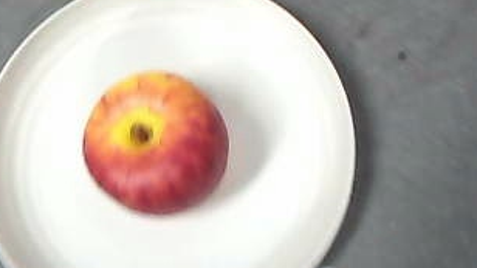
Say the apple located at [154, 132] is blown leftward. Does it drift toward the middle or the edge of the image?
the edge
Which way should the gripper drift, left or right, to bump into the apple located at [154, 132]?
left
